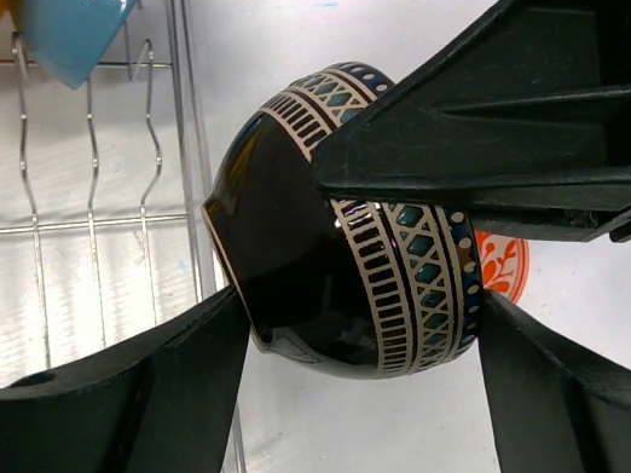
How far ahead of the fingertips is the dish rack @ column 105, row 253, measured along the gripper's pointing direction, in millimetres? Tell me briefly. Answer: About 114 mm along the axis.
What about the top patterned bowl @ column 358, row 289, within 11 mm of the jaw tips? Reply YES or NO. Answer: NO
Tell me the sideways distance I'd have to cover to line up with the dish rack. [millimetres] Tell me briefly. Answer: Probably 187 mm left.
